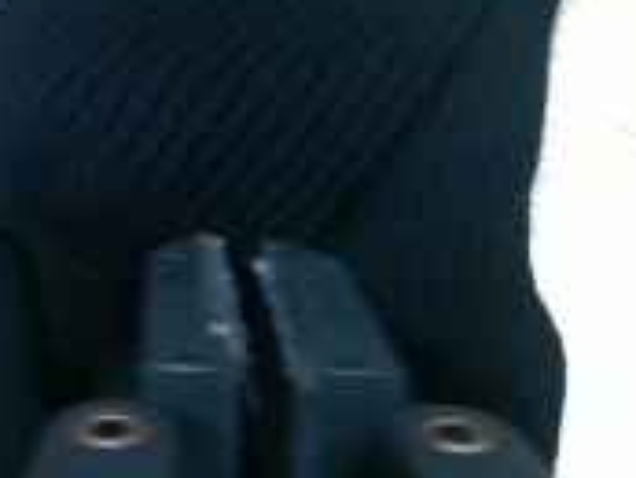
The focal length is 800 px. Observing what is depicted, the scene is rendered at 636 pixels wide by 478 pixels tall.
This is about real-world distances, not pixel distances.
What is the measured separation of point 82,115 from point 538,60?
0.224 ft

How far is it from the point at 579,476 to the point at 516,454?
4.4 cm

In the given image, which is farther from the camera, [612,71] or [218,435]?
[612,71]

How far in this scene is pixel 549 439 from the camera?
100 millimetres

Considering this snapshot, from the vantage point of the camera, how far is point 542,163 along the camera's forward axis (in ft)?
0.404

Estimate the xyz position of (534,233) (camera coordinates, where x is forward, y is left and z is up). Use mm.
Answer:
(116, -29, 1)

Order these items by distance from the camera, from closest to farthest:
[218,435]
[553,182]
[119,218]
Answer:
[218,435], [119,218], [553,182]

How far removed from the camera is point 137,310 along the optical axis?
0.090 metres

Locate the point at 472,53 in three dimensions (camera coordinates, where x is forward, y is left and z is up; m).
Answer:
(0.121, -0.021, 0.026)

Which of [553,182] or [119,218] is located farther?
[553,182]

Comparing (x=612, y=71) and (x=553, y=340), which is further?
(x=612, y=71)

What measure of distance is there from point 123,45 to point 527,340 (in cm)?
6.2

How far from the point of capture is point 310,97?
10.8 centimetres

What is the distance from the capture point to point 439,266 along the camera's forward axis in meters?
0.101

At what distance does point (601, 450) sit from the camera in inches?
4.36

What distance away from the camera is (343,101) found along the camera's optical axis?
0.109 m

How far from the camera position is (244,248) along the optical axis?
97mm

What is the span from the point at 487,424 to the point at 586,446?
44 mm

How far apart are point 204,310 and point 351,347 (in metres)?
0.015

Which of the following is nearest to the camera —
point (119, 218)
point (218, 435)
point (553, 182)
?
point (218, 435)

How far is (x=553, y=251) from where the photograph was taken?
0.120 metres

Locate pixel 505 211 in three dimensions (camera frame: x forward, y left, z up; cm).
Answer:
(10.8, -2.3, 0.3)
